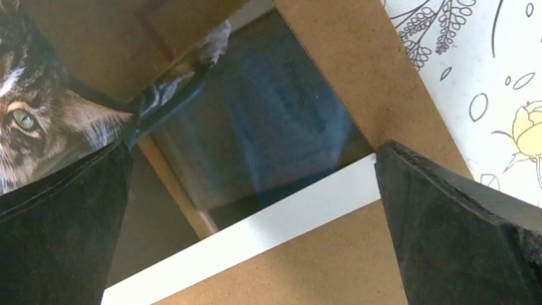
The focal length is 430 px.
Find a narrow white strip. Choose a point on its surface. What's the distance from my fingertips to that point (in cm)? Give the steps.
Where the fingertips would meet: pixel (252, 150), depth ≈ 14.9 cm
Narrow white strip: pixel (346, 191), depth ≈ 16.2 cm
Forward = object depth - fingertip depth = 16.2 - 14.9 = 1.3 cm
Right of the fingertips ≈ 3.5 cm
Down from the fingertips ≈ 1.7 cm
Straight-line distance = sqrt(forward^2 + right^2 + down^2) = sqrt(1.3^2 + 3.5^2 + 1.7^2) = 4.1 cm
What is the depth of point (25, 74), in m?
0.188
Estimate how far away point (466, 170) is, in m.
0.148
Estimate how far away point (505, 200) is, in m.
0.091
